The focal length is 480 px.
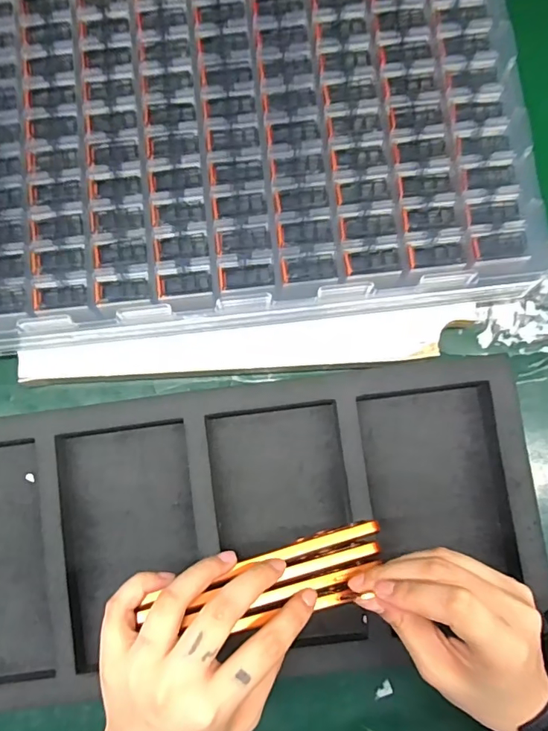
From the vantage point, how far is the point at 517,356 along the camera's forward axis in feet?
1.366

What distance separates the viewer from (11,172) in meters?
0.405

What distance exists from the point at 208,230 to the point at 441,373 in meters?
0.209

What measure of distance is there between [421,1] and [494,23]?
60mm

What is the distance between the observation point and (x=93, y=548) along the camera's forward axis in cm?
35.2

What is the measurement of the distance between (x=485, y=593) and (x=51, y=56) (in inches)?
19.73

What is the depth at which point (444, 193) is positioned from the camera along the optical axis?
40.4 centimetres

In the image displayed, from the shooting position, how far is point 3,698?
0.299m

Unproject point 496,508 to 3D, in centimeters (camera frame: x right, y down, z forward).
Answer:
(17.3, 11.5, 37.2)

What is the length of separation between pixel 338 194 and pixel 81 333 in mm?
220

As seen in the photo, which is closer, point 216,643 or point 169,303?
point 216,643

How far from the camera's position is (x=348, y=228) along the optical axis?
0.395 meters

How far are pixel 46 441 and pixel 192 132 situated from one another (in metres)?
0.265

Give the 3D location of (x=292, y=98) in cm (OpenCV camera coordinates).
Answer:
(1.2, -19.9, 42.7)

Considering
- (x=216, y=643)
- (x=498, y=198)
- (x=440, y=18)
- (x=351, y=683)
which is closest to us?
(x=216, y=643)

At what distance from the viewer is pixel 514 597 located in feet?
0.800

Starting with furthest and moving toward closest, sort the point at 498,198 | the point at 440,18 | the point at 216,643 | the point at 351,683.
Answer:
the point at 440,18 > the point at 498,198 > the point at 351,683 > the point at 216,643

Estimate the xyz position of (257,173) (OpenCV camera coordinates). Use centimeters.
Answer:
(-1.4, -14.0, 40.8)

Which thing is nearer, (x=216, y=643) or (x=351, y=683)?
(x=216, y=643)

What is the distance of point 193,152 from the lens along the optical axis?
1.344 ft

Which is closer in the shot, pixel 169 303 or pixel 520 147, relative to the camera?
pixel 169 303

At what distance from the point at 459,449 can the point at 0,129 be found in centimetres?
44.2

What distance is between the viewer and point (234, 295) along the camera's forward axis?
374mm
